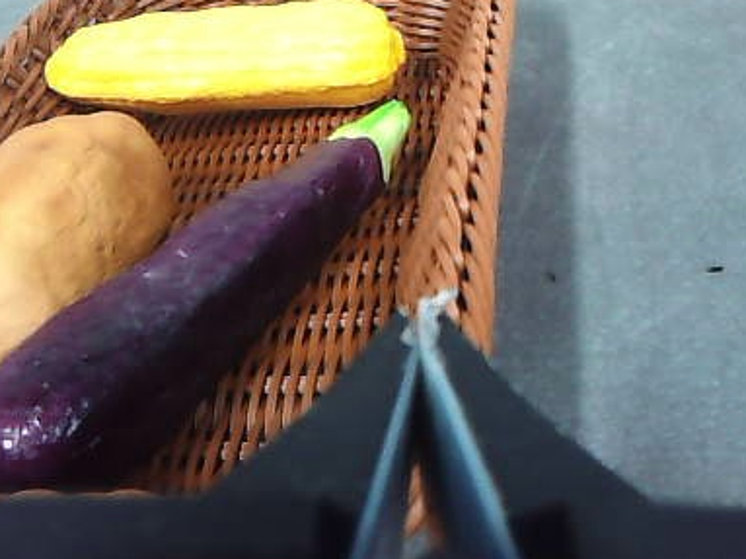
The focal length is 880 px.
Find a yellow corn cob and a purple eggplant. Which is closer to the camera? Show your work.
Yellow corn cob: pixel (330, 51), depth ≈ 32.8 cm
Purple eggplant: pixel (113, 372), depth ≈ 21.1 cm
Depths: 21.1 < 32.8
Closer: purple eggplant
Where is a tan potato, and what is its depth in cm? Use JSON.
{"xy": [67, 203], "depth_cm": 24.6}
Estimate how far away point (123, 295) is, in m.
0.230
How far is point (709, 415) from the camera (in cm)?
24.0
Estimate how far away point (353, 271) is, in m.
0.284
